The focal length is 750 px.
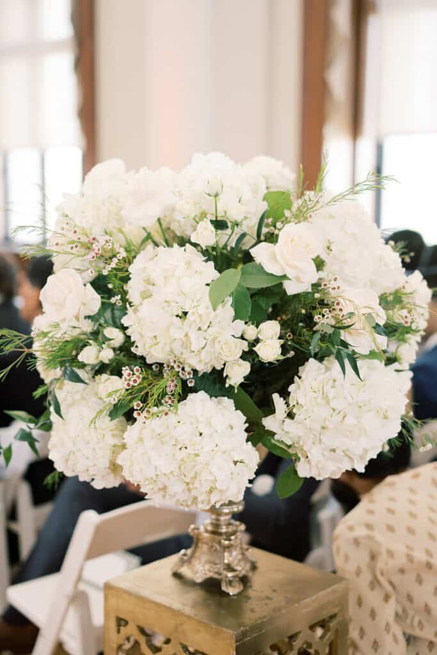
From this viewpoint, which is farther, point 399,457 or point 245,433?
point 399,457

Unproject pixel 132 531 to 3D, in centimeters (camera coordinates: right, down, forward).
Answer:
(-18, 42, 153)

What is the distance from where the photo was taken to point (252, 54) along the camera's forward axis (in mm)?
3152

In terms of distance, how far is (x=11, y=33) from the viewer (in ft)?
15.3

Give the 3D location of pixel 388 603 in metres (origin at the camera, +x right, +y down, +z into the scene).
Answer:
(0.29, 0.47, 1.27)

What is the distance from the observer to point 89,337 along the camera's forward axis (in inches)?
42.5

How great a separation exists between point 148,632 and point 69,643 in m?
0.51

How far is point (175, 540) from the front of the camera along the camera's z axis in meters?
2.11

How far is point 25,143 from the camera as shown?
4.77 meters

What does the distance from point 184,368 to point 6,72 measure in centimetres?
430

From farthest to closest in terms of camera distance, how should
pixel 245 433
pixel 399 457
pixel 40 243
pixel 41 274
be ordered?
pixel 41 274 > pixel 399 457 > pixel 40 243 > pixel 245 433

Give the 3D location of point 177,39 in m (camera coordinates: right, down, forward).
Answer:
(-0.17, -1.23, 3.18)

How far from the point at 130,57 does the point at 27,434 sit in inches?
106

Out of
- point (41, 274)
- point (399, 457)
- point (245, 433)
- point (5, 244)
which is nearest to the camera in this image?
point (245, 433)

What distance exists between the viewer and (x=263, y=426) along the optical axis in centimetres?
109

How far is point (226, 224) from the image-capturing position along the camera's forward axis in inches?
42.0

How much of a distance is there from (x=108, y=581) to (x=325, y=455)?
466mm

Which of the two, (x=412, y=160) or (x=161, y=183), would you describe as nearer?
(x=161, y=183)

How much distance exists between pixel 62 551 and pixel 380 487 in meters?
1.16

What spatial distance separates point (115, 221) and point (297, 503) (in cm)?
112

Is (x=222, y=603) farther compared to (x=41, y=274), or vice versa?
(x=41, y=274)

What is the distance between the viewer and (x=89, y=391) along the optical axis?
1097 millimetres

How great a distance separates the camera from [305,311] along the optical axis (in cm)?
104
